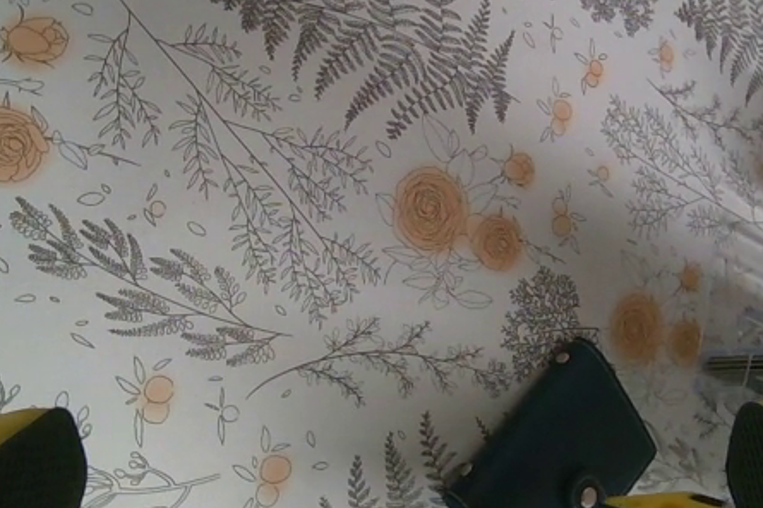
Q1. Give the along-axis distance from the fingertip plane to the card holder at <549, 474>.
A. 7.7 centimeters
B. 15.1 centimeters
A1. B

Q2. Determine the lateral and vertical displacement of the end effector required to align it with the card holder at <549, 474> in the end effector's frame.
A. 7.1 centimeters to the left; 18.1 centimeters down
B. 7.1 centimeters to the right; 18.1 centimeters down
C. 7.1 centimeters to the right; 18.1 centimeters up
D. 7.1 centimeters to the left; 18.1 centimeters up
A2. B

